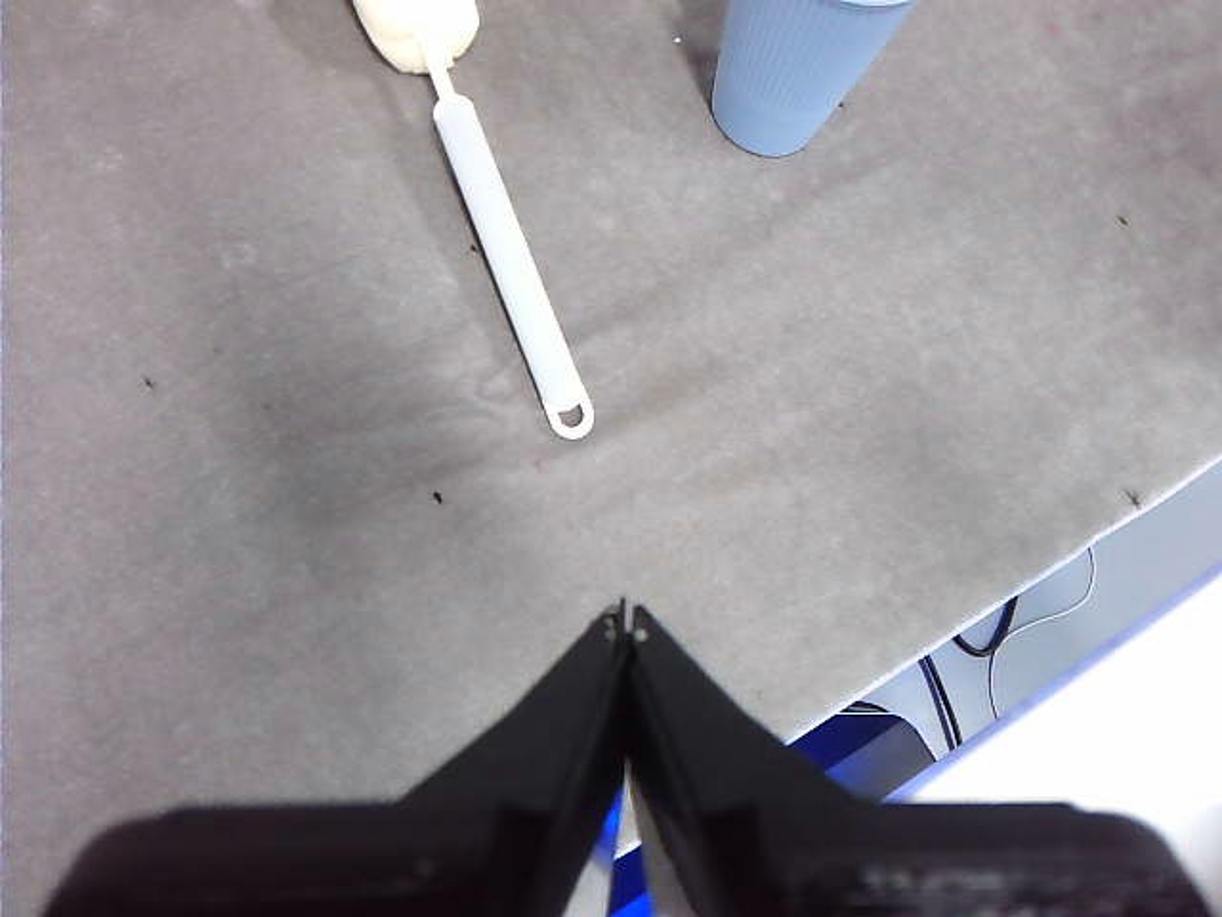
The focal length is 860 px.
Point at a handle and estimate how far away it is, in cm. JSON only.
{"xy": [562, 392], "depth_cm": 36.9}
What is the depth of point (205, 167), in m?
0.388
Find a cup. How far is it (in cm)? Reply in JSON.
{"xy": [791, 58], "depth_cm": 37.3}
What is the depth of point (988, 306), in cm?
43.0
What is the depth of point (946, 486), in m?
0.391
